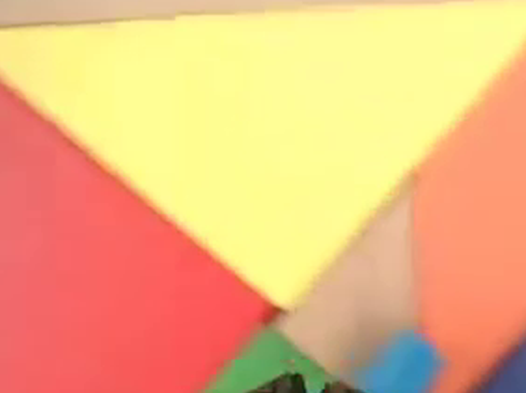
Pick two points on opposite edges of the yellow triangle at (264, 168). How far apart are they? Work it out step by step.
True span ≈ 5.0 cm
Edges: (255, 13), (273, 304)
Span in pixels = √((273 − 255)² + (304 − 13)²) = 292 px
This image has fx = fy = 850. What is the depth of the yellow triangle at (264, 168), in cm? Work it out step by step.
Depth = focal length × true span ÷ span in pixels = 850 × 5.0 ÷ 292 = 14.6 cm
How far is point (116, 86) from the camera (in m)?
0.14
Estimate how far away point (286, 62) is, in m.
0.14
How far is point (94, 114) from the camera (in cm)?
14.2
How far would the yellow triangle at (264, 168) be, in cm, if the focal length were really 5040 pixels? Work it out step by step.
Depth = focal length × true span ÷ span in pixels = 5040 × 5.0 ÷ 292 = 86.3 cm
